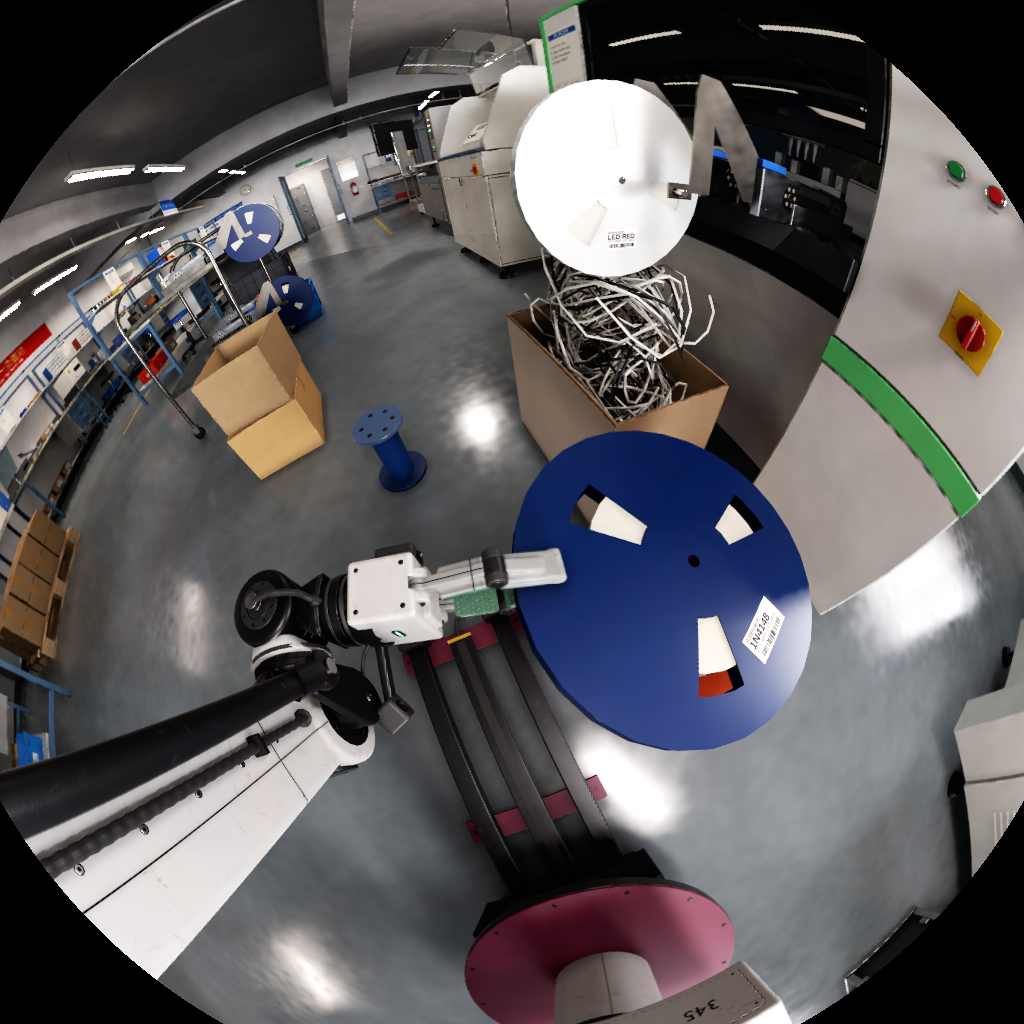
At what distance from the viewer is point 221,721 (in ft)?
0.26

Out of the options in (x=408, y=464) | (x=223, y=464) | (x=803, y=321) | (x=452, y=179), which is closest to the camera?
(x=803, y=321)

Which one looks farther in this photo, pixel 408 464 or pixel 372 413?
pixel 408 464

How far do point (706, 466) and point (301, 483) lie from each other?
1319 mm

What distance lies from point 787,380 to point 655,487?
63.1cm

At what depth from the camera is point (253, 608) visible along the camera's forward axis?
9.09 inches

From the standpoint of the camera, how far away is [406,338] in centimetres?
166.4

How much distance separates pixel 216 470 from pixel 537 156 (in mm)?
1879

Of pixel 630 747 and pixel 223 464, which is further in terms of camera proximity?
pixel 223 464

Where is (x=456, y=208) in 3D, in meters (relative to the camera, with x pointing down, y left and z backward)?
(-2.336, 0.427, -2.001)

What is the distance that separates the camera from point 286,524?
42.94 inches

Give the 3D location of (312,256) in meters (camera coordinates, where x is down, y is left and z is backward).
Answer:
(-4.278, 3.340, -4.178)

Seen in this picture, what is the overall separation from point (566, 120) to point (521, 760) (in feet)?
3.59

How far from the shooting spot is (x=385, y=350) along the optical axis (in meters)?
1.63

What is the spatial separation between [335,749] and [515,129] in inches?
97.18

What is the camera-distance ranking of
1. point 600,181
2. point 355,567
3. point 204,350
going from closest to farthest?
1. point 355,567
2. point 600,181
3. point 204,350

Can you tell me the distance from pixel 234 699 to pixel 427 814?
0.81 meters

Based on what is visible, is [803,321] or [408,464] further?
[408,464]

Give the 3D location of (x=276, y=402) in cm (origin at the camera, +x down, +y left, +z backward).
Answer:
(-40.0, 86.1, -105.5)

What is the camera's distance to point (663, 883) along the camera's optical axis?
0.30 m

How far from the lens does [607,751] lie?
641 millimetres

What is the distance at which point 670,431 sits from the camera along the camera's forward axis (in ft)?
2.15

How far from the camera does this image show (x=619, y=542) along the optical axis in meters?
0.29
